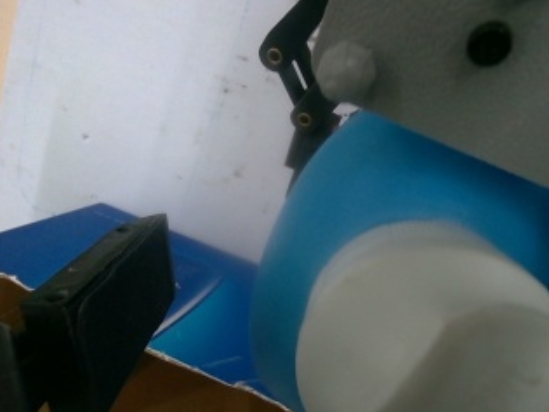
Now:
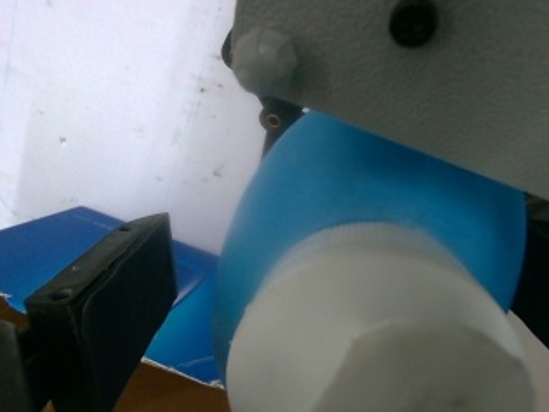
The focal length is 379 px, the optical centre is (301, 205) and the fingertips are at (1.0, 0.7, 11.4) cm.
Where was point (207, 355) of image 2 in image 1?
[234, 355]
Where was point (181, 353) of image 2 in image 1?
[205, 354]
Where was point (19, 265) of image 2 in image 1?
[45, 260]
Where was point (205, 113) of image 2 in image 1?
[228, 114]
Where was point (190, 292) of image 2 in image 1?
[210, 292]
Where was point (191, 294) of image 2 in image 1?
[212, 294]
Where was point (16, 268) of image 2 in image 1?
[40, 263]
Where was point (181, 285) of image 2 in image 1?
[200, 285]
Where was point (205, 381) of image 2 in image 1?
[229, 382]
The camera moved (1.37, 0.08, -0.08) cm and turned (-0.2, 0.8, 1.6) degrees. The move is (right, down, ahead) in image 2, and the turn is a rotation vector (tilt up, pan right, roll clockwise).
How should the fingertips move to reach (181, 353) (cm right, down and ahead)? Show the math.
Same point in image 1: (205, 354)
Lens distortion: small
Without the rotation = (205, 354) rotated by (0.2, -0.8, -1.6) degrees = (204, 356)
Shift in x = 204 - 181 = 23 px
Pixels from centre = 204 - 301 = -97 px
Depth = (focal length * move right - pixels from centre * move ahead) / shift = (379 * 1.37 - (-97) * (-0.08)) / 23 = (519.23 - 7.76) / 23 = 511.47 / 23 = 22.2 cm
Right of the camera = (x - centre x) * depth / focal length = (181 - 301) * 22.2 / 379 = -7.0 cm
Down from the camera = (y - centre y) * depth / focal length = (353 - 205) * 22.2 / 379 = 8.7 cm
Offset = (right, down, depth) - fingertips = (-7.0, 8.7, 22.2) - (1.0, 0.7, 11.4) = (-8.0, 8.0, 10.8) cm
Would the fingertips close on that exact spot? no
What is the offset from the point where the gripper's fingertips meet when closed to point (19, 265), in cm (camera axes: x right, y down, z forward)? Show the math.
Same point in image 1: (45, 260)
Lens distortion: small
Without the rotation = (45, 260) rotated by (0.2, -0.8, -1.6) degrees = (39, 266)
Shift in x = 39 - 19 = 20 px
Pixels from centre = 39 - 301 = -262 px
Depth = (focal length * move right - pixels from centre * move ahead) / shift = (379 * 1.37 - (-262) * (-0.08)) / 20 = (519.23 - 20.96) / 20 = 498.27 / 20 = 24.9 cm
Right of the camera ~ -18.7 cm
Down from the camera ~ 3.9 cm
Offset = (right, down, depth) - fingertips = (-18.7, 3.9, 24.9) - (1.0, 0.7, 11.4) = (-19.7, 3.2, 13.5) cm
Would the fingertips close on that exact spot? no
